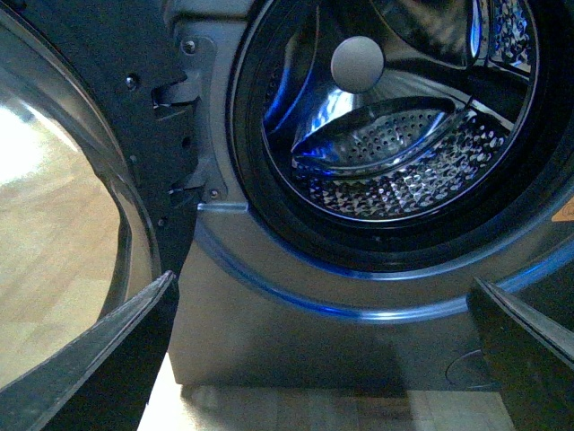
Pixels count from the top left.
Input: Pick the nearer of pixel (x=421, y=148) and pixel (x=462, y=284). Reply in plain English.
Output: Between pixel (x=421, y=148) and pixel (x=462, y=284), the one closer to the camera is pixel (x=462, y=284).
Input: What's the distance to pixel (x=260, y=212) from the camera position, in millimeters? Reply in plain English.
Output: The z-distance from the camera to pixel (x=260, y=212) is 423mm.
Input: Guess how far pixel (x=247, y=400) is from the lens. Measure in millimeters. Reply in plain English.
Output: From the lens, pixel (x=247, y=400) is about 624mm away.
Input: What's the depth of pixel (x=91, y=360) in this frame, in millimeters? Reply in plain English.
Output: Along the camera's viewing axis, pixel (x=91, y=360) is 66mm out.
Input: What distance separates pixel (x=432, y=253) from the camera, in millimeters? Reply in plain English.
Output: The range from the camera to pixel (x=432, y=253) is 470mm.
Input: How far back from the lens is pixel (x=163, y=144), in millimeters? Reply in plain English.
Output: Seen from the camera, pixel (x=163, y=144) lies at a depth of 295mm.
